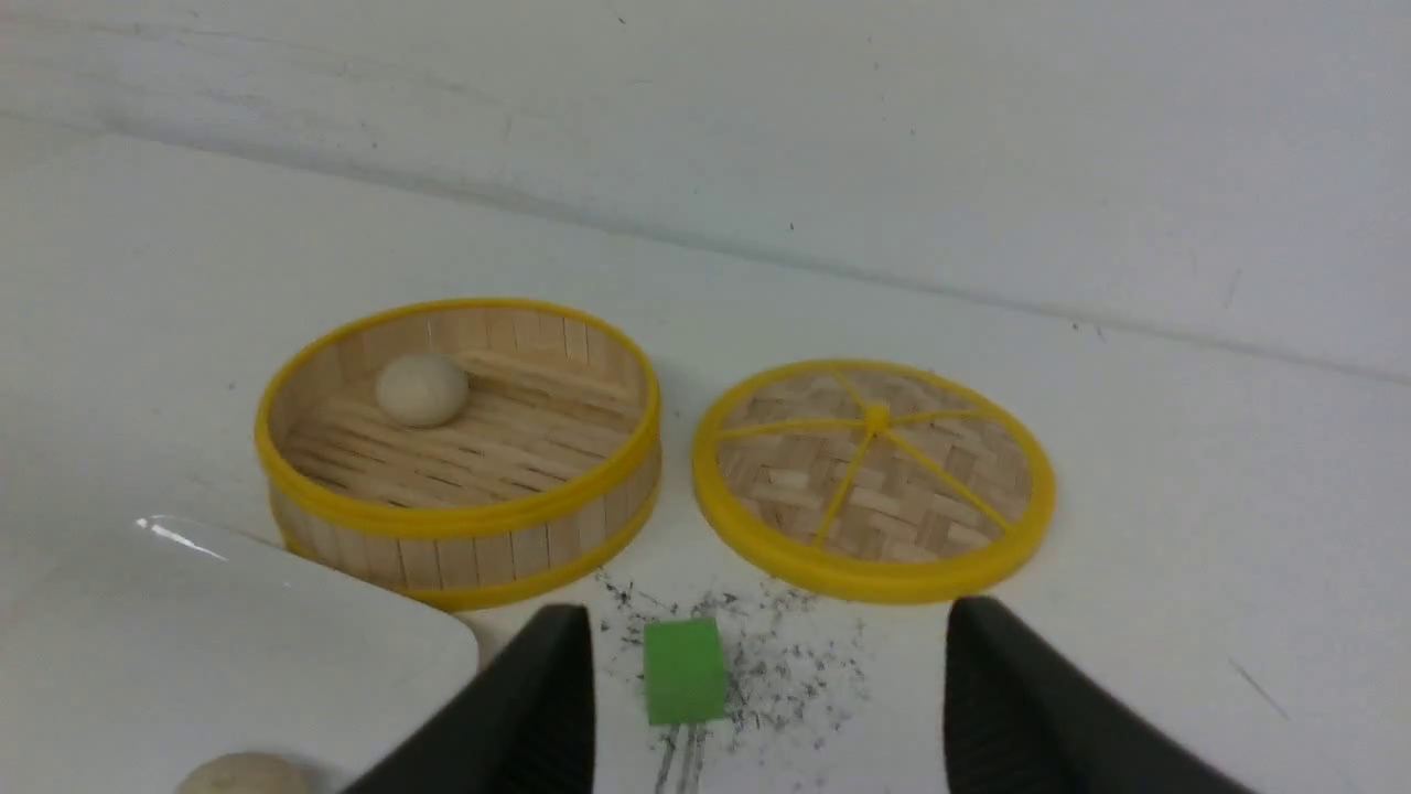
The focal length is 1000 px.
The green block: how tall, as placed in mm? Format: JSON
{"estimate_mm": 34}
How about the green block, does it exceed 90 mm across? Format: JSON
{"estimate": false}
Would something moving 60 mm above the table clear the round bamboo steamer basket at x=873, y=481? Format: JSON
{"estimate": true}
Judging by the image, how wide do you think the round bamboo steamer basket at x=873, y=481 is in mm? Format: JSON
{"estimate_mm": 215}
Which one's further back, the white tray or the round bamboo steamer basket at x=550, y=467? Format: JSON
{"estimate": "round bamboo steamer basket"}
